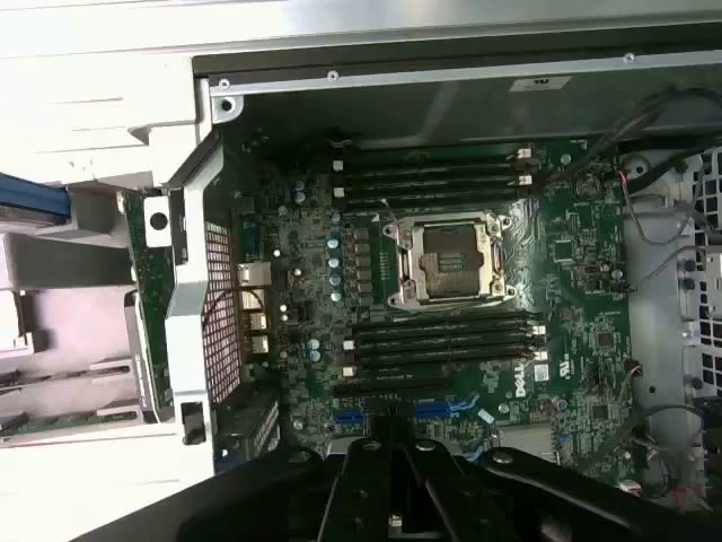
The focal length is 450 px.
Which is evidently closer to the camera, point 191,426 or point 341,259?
point 191,426

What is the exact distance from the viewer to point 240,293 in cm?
32.4

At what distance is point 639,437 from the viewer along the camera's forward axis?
1.166 feet

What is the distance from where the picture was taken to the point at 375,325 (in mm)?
353

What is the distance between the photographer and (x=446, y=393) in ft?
1.174

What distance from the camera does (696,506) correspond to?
35.4 centimetres

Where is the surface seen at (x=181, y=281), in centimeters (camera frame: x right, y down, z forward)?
(-8.8, 0.3, 21.9)

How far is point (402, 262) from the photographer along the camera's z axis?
35.2cm

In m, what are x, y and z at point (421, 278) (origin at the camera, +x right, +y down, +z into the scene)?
(0.048, 0.001, 0.351)

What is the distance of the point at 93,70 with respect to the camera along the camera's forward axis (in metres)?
0.372

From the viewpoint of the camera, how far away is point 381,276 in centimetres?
35.5

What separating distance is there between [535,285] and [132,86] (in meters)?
0.306

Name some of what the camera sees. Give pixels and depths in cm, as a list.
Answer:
- processor socket [446, 261]: 35.3 cm
- motherboard [564, 225]: 35.7 cm

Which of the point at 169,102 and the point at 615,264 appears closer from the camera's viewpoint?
the point at 169,102

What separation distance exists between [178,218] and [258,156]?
124 millimetres

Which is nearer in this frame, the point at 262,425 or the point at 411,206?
the point at 262,425

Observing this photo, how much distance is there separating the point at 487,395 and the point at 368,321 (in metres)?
0.114

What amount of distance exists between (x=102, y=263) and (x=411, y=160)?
0.805 feet
